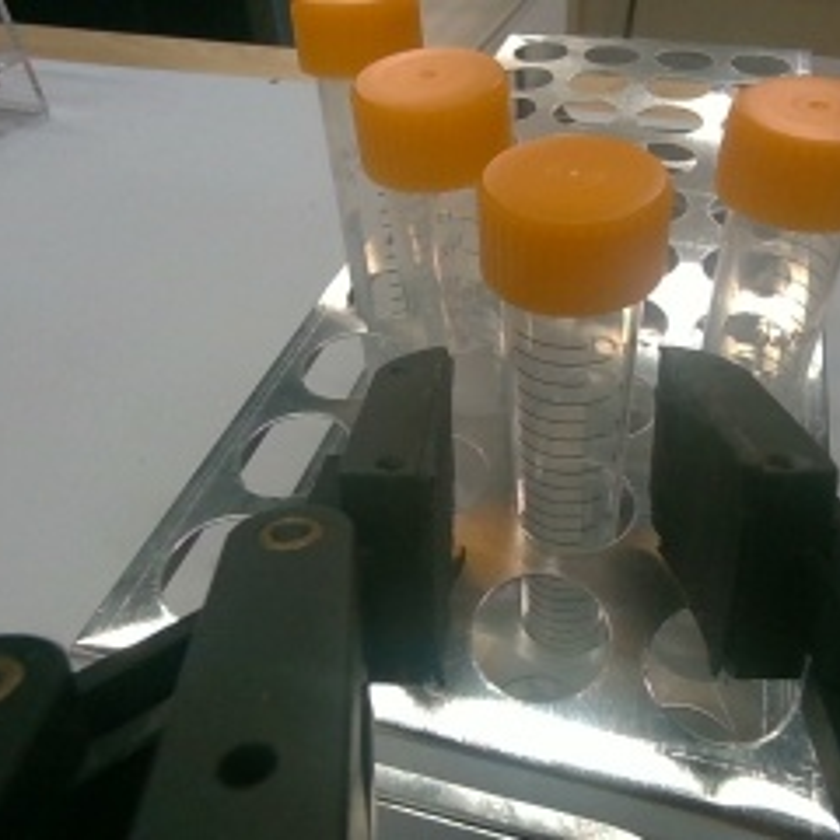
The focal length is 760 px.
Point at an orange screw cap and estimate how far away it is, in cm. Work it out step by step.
Pixel: (432, 96)
Edge pixels: (357, 126), (510, 113)
Span in pixels = sqrt((510 - 357)^2 + (126 - 113)^2) = 154 px
Actual span ≈ 2.0 cm
Distance from the camera = focal length * actual span / span in pixels = 760 * 2.0 / 154 = 9.9 cm
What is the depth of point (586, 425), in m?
0.087
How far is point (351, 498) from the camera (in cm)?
7.6
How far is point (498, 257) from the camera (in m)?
0.078
